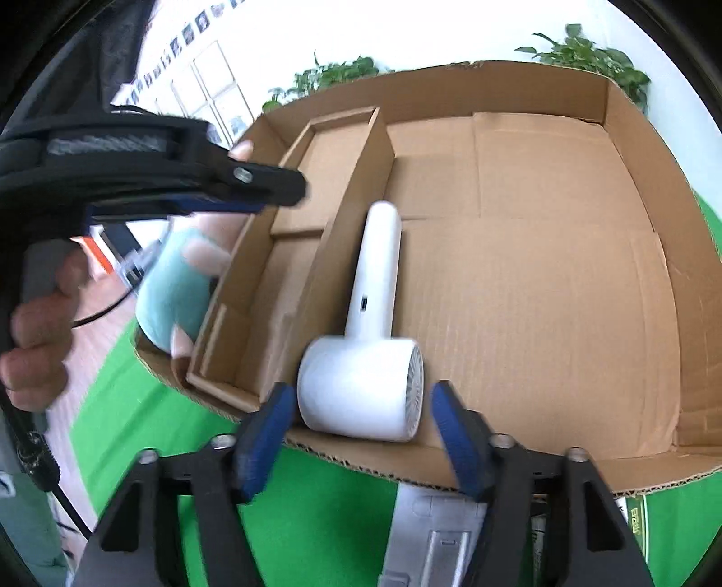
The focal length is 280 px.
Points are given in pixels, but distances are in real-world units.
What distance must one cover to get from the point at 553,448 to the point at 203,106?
6.447 ft

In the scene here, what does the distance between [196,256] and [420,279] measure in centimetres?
15.9

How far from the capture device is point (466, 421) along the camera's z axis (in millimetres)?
91

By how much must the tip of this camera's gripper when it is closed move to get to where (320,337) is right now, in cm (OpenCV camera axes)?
(-2.1, -2.4, 1.6)

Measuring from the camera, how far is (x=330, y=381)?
4.95 inches

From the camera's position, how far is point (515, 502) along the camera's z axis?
0.167 ft

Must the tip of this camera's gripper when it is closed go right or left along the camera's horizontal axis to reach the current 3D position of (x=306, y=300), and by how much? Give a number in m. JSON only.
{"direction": "left", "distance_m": 0.027}

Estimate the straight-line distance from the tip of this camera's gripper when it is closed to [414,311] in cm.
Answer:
6.7

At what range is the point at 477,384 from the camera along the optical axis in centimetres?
14.2

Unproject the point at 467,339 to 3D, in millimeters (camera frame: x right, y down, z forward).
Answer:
(64, 15, 154)

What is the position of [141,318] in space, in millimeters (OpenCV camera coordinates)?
(-172, 3, 172)

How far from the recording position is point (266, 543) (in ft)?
0.419

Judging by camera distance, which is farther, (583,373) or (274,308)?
(274,308)

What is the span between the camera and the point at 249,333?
183mm

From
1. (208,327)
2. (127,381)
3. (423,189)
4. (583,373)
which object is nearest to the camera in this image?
(583,373)

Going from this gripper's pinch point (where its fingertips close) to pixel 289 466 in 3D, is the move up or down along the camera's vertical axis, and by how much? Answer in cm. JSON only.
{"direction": "down", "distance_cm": 6.4}

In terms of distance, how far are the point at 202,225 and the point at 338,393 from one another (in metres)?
0.160

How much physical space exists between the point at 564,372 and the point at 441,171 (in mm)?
185

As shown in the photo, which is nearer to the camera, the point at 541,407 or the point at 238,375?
the point at 541,407

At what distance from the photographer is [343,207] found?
16.1 cm

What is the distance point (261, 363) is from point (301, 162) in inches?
7.16

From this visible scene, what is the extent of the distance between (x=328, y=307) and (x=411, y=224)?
0.097 m

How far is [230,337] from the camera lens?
16.9 cm

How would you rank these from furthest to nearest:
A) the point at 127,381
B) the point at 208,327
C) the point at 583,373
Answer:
the point at 127,381 > the point at 208,327 > the point at 583,373

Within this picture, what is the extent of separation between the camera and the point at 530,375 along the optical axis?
133 mm

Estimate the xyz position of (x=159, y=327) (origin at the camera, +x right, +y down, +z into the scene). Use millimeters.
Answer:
(-149, 10, 170)

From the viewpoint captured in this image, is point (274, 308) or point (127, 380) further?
point (127, 380)
